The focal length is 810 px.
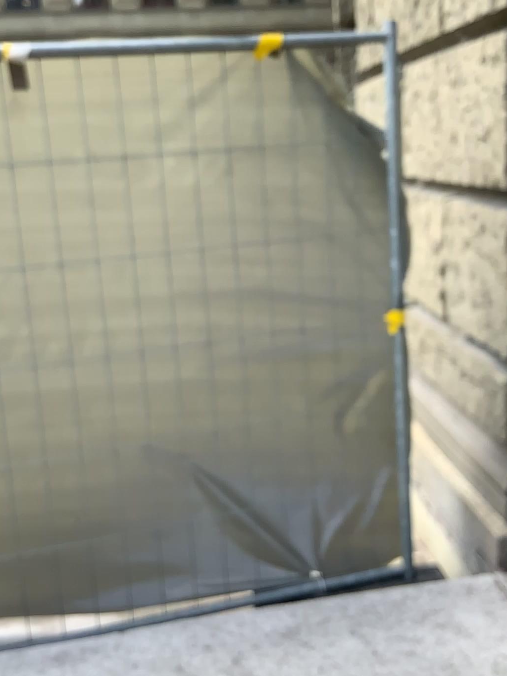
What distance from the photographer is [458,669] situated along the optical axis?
2139 millimetres

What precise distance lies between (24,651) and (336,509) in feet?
3.73

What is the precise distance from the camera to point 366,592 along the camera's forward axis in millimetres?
2544

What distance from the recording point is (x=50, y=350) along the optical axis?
2.75m

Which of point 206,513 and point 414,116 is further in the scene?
point 414,116

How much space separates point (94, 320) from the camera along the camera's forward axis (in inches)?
108

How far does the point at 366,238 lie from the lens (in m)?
2.64

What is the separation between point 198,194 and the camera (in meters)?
2.60

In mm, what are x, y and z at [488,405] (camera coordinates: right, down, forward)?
(756, 217, 2638)

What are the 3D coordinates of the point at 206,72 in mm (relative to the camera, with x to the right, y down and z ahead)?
(-142, -802, 2386)

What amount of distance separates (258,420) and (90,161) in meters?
1.09

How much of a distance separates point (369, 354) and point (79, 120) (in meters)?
1.22

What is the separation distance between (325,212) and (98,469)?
1216 mm

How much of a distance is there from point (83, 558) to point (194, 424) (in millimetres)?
619

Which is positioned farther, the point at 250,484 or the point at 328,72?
the point at 250,484

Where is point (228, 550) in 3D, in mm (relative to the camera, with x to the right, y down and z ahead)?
(-88, 740, 2862)

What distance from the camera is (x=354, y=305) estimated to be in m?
2.73

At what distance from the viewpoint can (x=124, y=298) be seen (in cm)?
273

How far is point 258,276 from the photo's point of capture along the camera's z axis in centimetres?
273

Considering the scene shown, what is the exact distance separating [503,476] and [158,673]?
3.95 feet

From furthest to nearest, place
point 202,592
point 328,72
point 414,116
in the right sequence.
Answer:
point 414,116 → point 202,592 → point 328,72

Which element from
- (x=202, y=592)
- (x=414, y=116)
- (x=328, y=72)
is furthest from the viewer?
(x=414, y=116)
